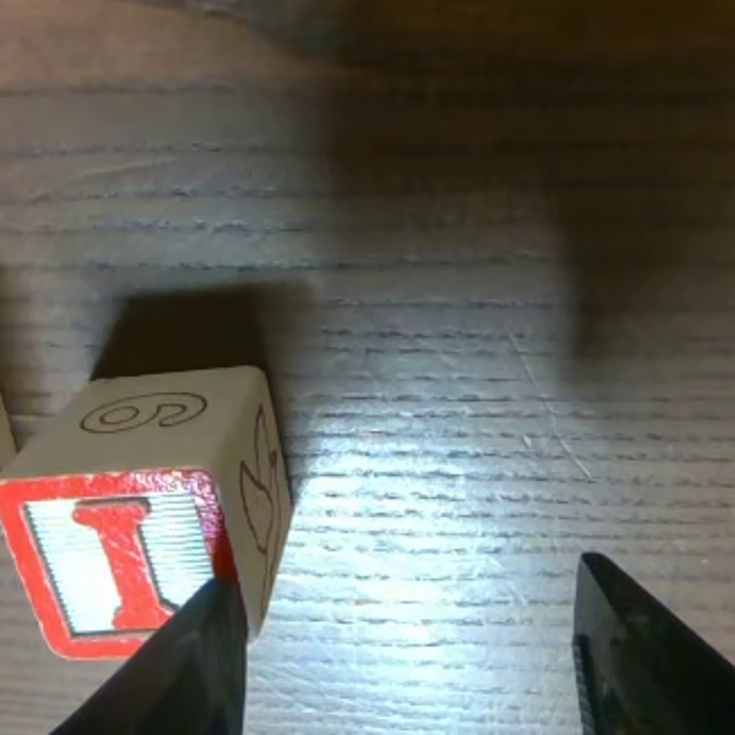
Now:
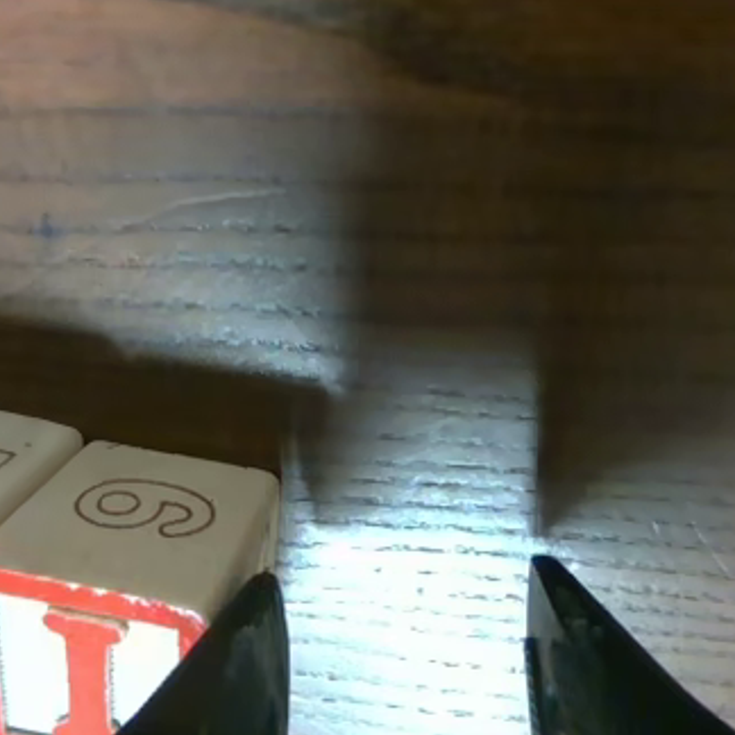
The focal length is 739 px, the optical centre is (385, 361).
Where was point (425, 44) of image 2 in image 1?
[292, 23]
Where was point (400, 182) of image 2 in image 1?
[280, 147]
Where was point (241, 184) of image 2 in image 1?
[140, 154]
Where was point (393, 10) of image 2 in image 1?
out of view
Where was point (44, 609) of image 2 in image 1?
moved
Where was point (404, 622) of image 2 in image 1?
[318, 542]
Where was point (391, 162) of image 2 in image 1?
[271, 129]
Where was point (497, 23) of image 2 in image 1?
[353, 4]
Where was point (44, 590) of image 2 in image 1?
moved
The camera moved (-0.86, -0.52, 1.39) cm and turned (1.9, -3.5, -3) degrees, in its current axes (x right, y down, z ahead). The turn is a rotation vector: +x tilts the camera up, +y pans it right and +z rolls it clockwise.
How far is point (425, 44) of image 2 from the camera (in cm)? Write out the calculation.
Same point in image 1: (292, 23)
Lens distortion: small
Without the rotation = (292, 23) rotated by (-1.9, 3.5, 3) degrees = (355, 51)
Parallax in x = 355 - 425 = -70 px
Pixels from centre = 355 - 385 = -30 px
Depth = (focal length · move right - pixels from centre · move ahead) / parallax = (739 · (-0.86) - (-30) · 1.39) / (-70) = (-635.54 - (-41.7)) / (-70) = -593.84 / (-70) = 8.5 cm
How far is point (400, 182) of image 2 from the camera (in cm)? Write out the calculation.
Same point in image 1: (280, 147)
Lens distortion: small
Without the rotation = (280, 147) rotated by (-1.9, 3.5, 3) degrees = (337, 171)
Parallax in x = 337 - 400 = -63 px
Pixels from centre = 337 - 385 = -48 px
Depth = (focal length · move right - pixels from centre · move ahead) / parallax = (739 · (-0.86) - (-48) · 1.39) / (-63) = (-635.54 - (-66.72)) / (-63) = -568.82 / (-63) = 9.0 cm
